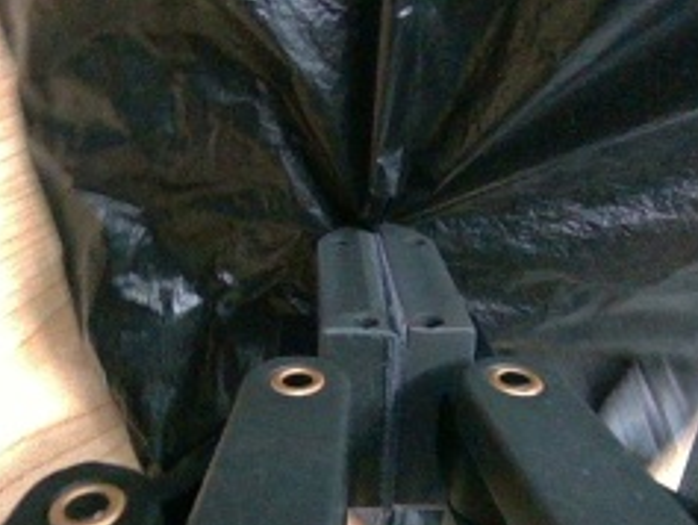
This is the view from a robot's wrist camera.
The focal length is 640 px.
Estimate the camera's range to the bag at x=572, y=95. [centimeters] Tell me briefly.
From the lens, the bag at x=572, y=95 is about 11.3 cm away.

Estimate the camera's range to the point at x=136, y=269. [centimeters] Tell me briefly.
From the lens, the point at x=136, y=269 is about 11.2 cm away.

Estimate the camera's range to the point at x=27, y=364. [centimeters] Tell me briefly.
From the lens, the point at x=27, y=364 is about 12.3 cm away.

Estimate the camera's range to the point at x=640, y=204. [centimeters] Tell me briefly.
From the lens, the point at x=640, y=204 is about 12.1 cm away.

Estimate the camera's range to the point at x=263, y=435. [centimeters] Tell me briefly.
From the lens, the point at x=263, y=435 is about 6.4 cm away.

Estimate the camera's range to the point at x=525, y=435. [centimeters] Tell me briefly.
From the lens, the point at x=525, y=435 is about 6.6 cm away.

